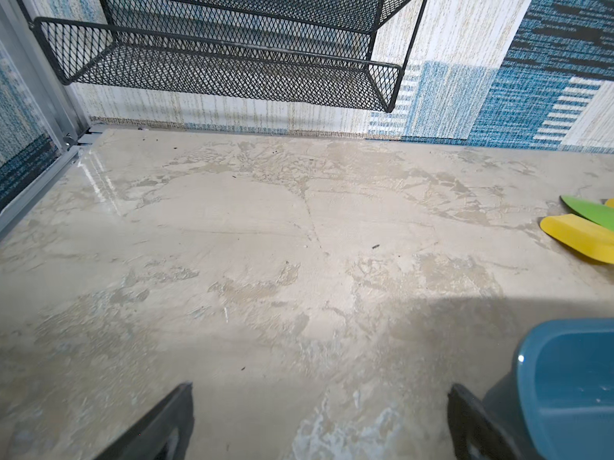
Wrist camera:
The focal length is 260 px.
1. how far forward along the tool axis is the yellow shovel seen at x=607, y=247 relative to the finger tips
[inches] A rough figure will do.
around 6 inches
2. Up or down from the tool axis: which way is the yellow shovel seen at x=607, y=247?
down
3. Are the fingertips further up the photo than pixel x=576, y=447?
yes
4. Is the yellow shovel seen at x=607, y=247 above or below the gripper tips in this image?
above
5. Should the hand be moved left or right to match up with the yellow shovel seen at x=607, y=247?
right
